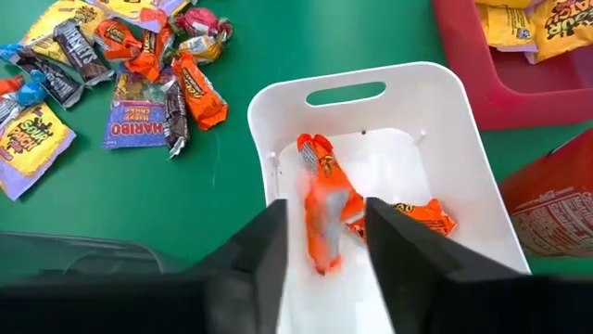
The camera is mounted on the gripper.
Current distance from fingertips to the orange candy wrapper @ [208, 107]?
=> 19.7 centimetres
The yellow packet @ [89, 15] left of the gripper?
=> yep
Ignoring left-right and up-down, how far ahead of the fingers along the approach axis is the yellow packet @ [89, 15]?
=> 28.1 centimetres
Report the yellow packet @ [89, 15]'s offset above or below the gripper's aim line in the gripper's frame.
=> up 9.8 centimetres
